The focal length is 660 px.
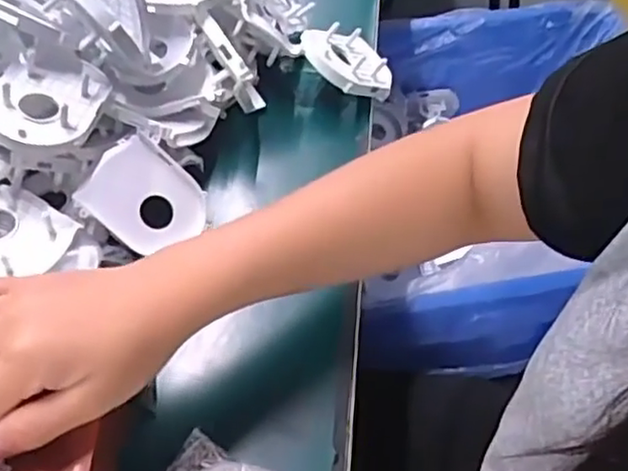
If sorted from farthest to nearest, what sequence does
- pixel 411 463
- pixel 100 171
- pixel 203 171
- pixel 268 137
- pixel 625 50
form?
pixel 411 463 > pixel 268 137 > pixel 203 171 > pixel 100 171 > pixel 625 50

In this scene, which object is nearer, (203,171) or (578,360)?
(578,360)

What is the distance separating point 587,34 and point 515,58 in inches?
3.54

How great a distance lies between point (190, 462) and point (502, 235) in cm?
22.4

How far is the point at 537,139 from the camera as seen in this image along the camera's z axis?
1.103 ft

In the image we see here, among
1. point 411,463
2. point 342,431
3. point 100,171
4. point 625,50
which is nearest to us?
point 625,50

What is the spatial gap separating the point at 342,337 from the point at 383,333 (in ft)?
0.707

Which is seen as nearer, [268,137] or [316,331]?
[316,331]

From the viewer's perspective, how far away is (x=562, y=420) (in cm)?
28.2

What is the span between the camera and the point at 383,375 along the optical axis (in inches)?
26.17

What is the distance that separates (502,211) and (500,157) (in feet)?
0.109

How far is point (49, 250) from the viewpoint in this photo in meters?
0.434

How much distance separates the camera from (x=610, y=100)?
0.303 meters

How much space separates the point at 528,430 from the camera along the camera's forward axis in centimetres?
30.8

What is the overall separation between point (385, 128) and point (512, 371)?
356 millimetres

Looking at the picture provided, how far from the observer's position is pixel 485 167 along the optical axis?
39.2cm

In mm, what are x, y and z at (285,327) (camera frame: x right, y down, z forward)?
(-19, 63, 454)

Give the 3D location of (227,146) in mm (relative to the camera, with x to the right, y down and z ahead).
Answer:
(-67, -69, 513)

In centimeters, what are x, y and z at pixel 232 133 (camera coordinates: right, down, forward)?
(-6.4, -8.0, 52.2)

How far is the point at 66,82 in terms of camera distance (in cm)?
44.4

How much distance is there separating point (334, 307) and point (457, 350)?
272 millimetres

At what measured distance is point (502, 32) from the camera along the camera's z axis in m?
0.845
